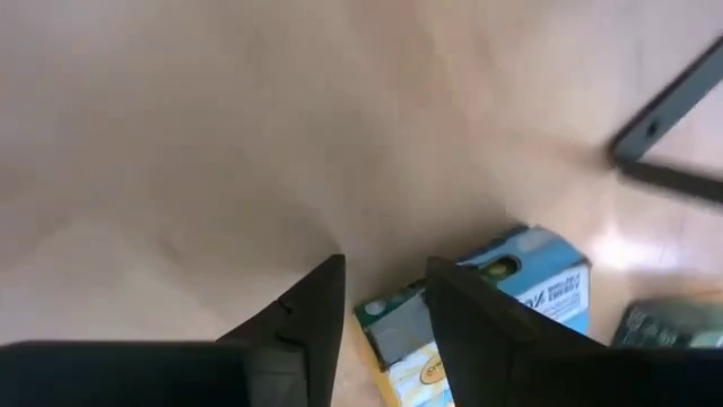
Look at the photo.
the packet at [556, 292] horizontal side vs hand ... right
